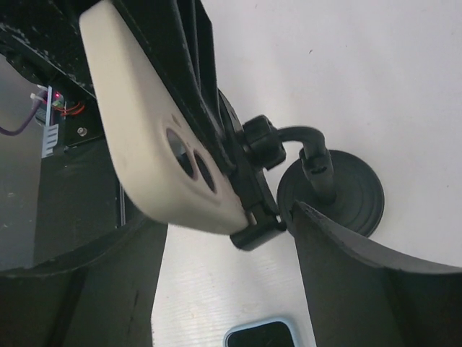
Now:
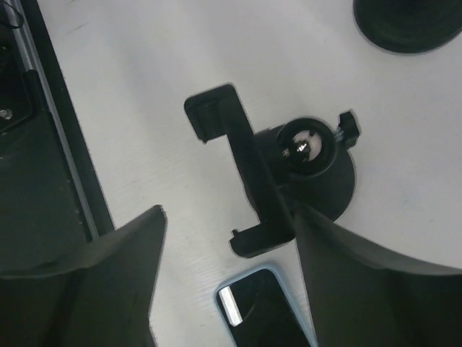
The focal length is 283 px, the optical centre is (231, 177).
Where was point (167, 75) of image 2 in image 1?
hidden
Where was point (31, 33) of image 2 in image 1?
hidden
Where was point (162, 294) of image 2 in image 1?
[174, 325]
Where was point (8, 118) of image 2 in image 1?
[82, 135]
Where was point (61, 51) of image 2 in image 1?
hidden
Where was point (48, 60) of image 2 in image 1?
hidden
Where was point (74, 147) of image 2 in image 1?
hidden
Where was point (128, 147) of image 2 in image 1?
hidden
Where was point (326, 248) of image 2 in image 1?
on the gripper
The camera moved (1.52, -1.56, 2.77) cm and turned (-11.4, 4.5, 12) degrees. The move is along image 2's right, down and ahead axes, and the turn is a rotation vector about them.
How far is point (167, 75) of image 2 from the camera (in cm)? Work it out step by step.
In image 1: hidden, so can't triangulate
Depth by eye ≈ 33.7 cm
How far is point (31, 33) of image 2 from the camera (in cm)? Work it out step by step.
In image 1: hidden, so can't triangulate
Depth by eye ≈ 38.7 cm
